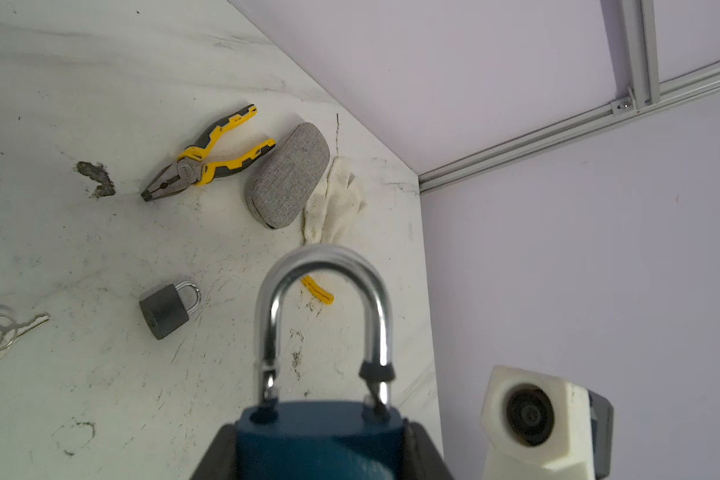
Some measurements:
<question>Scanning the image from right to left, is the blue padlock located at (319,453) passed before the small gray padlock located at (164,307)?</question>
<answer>yes</answer>
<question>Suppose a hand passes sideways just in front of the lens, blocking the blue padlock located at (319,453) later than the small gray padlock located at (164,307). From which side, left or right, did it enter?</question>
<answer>left</answer>
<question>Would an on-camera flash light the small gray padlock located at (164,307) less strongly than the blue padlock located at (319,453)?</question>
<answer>yes</answer>
